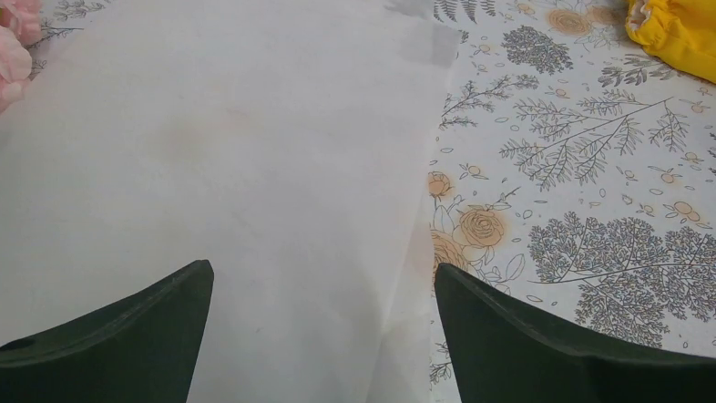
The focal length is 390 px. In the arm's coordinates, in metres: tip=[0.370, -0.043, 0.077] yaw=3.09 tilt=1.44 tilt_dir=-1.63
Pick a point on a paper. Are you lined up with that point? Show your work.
Paper: at (212, 139)
Spot straight below the gripper: (322, 325)
Gap right in the picture: about -0.077 m
Gap up in the picture: about 0.127 m
Picture right, in the arm's axes = (cos(yaw), sin(yaw)) = (cos(3.09), sin(3.09)) = (-0.999, 0.052)
Picture up, in the arm's axes = (-sin(yaw), cos(yaw)) = (-0.052, -0.999)
Move = gap right * picture right + gap up * picture up = -0.077 * (-0.999, 0.052) + 0.127 * (-0.052, -0.999) = (0.070, -0.131) m
Goal = tip + move = (0.370, -0.043) + (0.070, -0.131) = (0.440, -0.174) m
Length of the move = sqrt(0.070^2 + (-0.131)^2) = 0.149 m
Lined up (within 0.02 m)? 0.149 >= 0.02, so no
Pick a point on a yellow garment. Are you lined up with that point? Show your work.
Yellow garment: at (671, 23)
Spot straight below the gripper: (322, 325)
Gap right in the picture: about 0.290 m
Gap up in the picture: about 0.250 m
Picture right, in the arm's axes = (cos(yaw), sin(yaw)) = (cos(3.09), sin(3.09)) = (-0.999, 0.052)
Picture up, in the arm's axes = (-sin(yaw), cos(yaw)) = (-0.052, -0.999)
Move = gap right * picture right + gap up * picture up = 0.290 * (-0.999, 0.052) + 0.250 * (-0.052, -0.999) = (-0.303, -0.235) m
Goal = tip + move = (0.370, -0.043) + (-0.303, -0.235) = (0.067, -0.278) m
Length of the move = sqrt((-0.303)^2 + (-0.235)^2) = 0.383 m
Lined up (within 0.02 m)? 0.383 >= 0.02, so no
